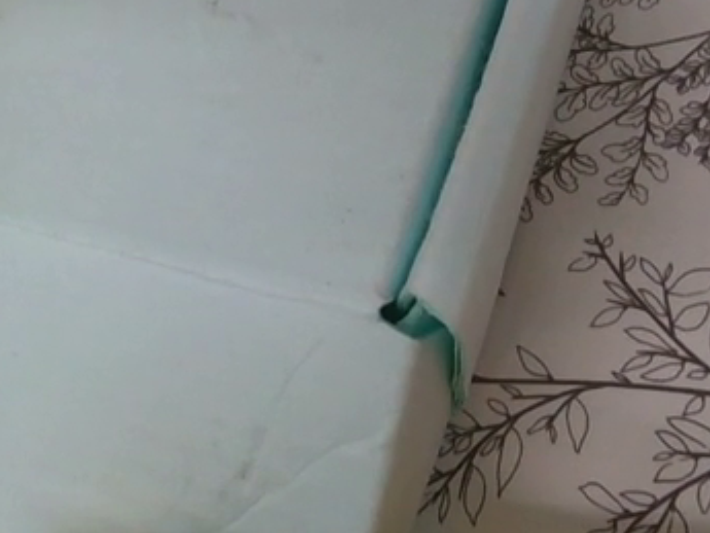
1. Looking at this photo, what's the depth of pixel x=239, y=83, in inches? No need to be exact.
Around 4 in.
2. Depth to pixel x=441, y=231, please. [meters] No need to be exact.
Somewhere near 0.08 m.
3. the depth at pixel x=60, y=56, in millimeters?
Estimated at 97 mm.
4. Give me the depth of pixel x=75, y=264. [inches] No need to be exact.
4 in.
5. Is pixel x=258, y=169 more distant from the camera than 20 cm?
no
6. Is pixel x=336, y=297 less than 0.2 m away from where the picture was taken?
yes
